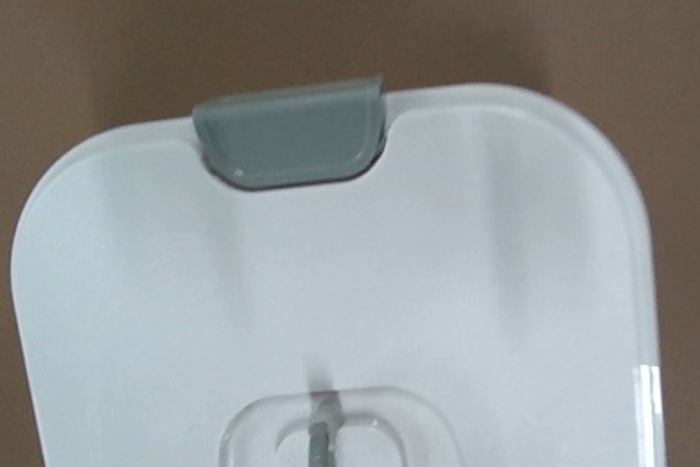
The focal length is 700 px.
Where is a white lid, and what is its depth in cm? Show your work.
Location: (462, 286)
Opposite edges: (42, 438), (660, 401)
Apparent span = √((660 − 42)² + (438 − 401)²) = 619 px
Real span ≈ 23.1 cm
Distance from the camera = focal length × real span / apparent span = 700 × 23.1 / 619 = 26.1 cm
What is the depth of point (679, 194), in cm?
38.0
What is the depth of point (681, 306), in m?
0.391
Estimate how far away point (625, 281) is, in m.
0.236
